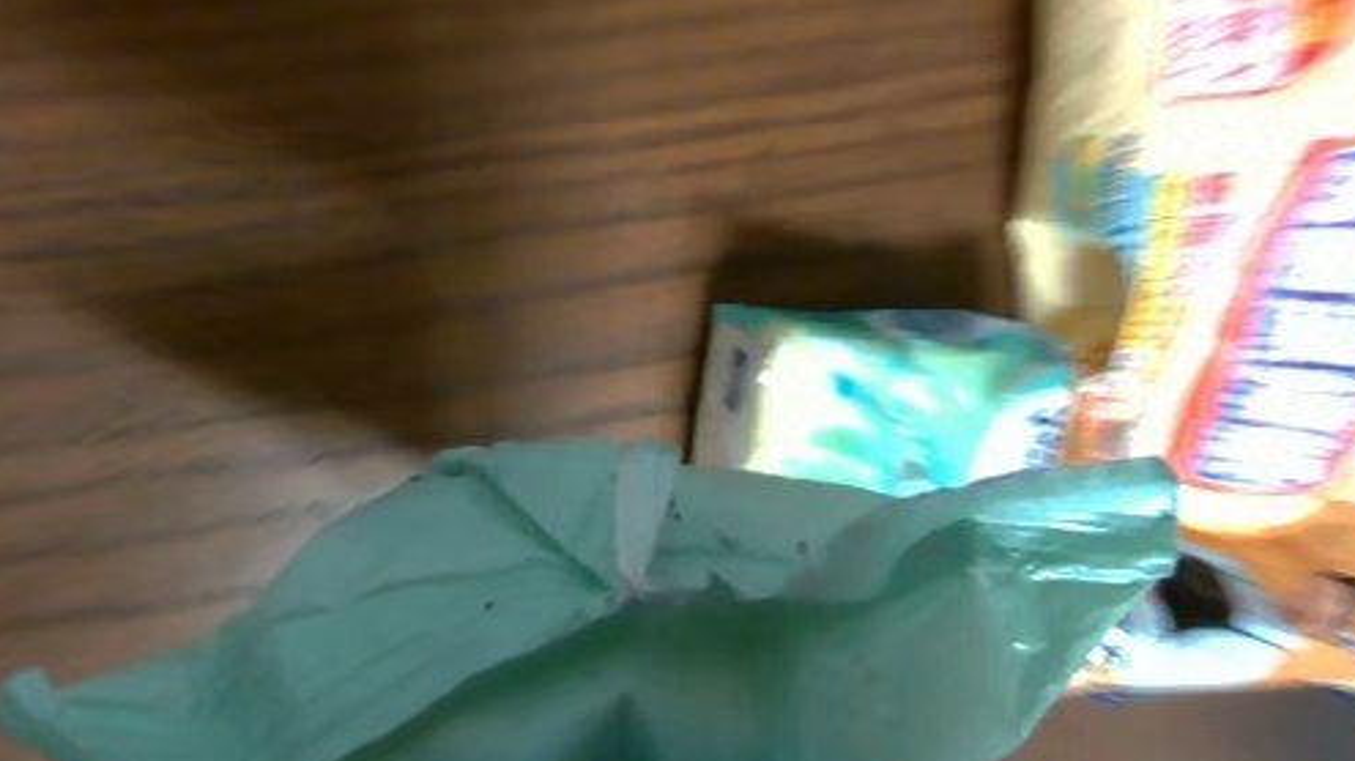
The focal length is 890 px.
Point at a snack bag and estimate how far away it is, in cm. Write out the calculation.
Position in the image: (885, 401)
Edges: (700, 395), (1067, 408)
Apparent span = sqrt((1067 - 700)**2 + (408 - 395)**2) = 367 px
Physical span ~ 7.2 cm
Depth = focal length * physical span / apparent span = 890 * 7.2 / 367 = 17.5 cm
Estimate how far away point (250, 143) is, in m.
0.146
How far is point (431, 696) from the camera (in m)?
0.079
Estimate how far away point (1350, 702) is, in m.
0.312
